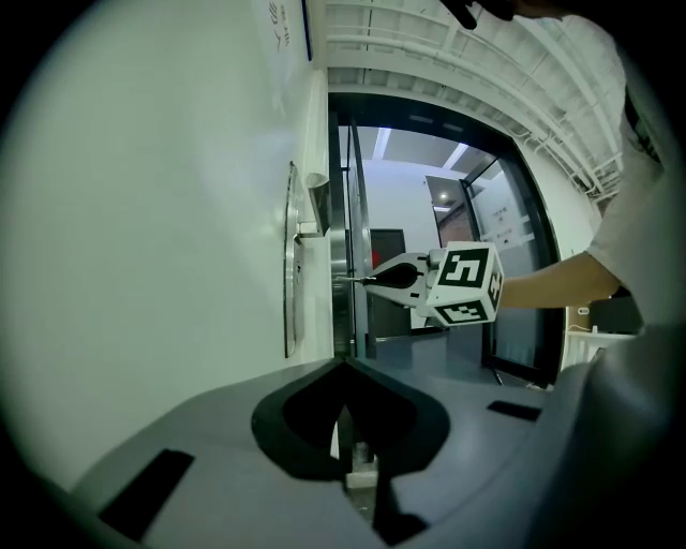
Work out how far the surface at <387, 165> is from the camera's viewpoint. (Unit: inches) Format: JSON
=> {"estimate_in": 144}
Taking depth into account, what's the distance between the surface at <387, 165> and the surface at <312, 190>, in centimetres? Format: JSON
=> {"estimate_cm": 463}
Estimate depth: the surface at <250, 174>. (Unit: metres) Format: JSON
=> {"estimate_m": 0.13}
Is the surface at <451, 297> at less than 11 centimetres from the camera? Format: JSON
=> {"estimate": false}
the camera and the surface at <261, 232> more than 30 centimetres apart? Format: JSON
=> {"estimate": false}
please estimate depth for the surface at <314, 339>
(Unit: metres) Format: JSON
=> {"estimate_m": 0.29}
